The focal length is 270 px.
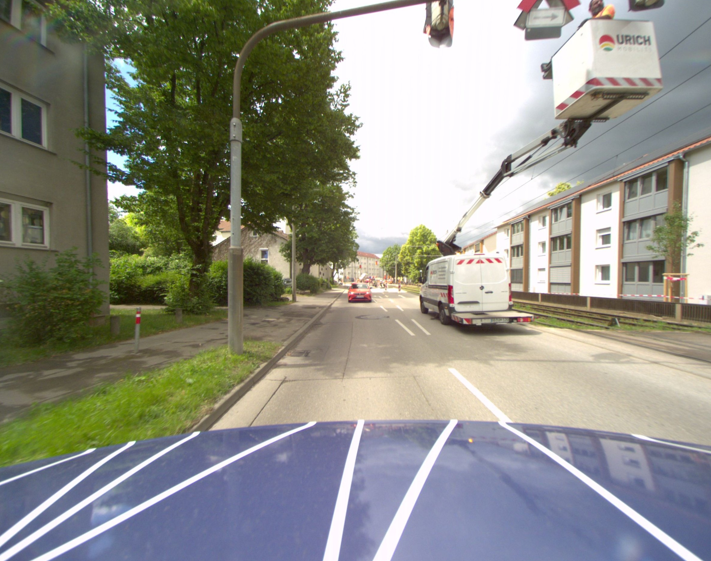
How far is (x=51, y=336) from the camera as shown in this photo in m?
5.38

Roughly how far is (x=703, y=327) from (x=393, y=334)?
34.6 feet

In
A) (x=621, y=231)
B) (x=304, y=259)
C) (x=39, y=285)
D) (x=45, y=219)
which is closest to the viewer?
(x=39, y=285)

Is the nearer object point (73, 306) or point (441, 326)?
point (73, 306)

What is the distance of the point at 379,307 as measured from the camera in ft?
54.1

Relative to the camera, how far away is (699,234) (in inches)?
537

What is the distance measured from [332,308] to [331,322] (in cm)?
561

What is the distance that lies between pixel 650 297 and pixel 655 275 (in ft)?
20.3

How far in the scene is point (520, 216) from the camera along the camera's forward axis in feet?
99.8

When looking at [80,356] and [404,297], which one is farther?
[404,297]

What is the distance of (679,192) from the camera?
1433 cm

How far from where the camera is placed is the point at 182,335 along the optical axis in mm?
7771

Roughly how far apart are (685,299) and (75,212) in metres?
23.1

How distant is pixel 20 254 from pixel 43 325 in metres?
3.00

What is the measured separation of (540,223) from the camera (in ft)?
88.4

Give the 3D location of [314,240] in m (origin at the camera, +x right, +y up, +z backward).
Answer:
(-4.29, 4.20, -28.95)

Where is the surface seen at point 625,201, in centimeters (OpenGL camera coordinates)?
(1730, 507, -1724)

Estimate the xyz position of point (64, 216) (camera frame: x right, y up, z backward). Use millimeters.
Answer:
(-7966, 1751, -7741)

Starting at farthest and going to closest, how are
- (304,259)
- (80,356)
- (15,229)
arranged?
(304,259), (15,229), (80,356)

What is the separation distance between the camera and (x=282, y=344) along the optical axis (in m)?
6.93

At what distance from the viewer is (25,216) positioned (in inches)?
288

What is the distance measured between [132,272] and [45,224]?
883 centimetres

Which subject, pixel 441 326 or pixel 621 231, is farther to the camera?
pixel 621 231
